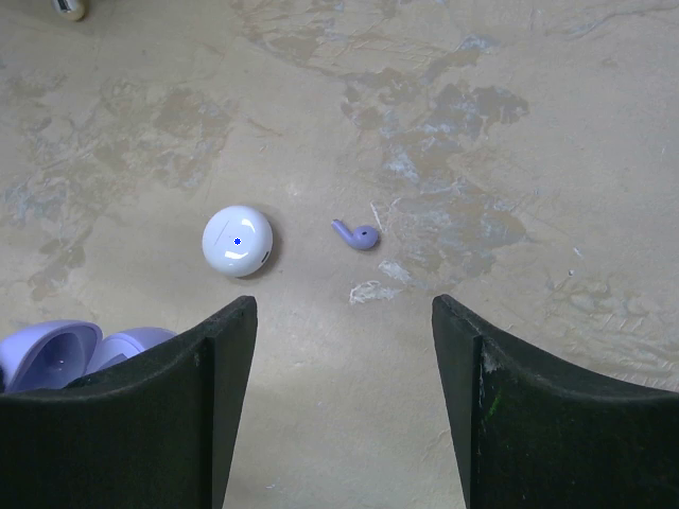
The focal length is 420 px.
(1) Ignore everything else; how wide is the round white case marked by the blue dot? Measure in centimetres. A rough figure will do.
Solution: It measures about 5 centimetres.
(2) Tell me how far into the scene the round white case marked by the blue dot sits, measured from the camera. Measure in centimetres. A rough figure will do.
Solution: It's about 28 centimetres away.
